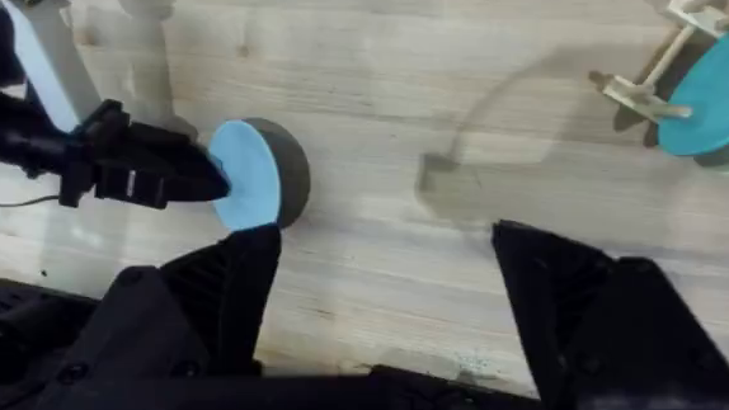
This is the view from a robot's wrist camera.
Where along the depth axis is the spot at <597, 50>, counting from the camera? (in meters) 0.355 meters
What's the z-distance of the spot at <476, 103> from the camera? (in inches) 15.3 inches
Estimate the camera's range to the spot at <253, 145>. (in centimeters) 42.7 centimeters
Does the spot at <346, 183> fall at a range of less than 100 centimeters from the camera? yes
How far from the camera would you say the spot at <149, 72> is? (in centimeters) 47.7 centimeters
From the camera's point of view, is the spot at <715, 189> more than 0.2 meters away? yes
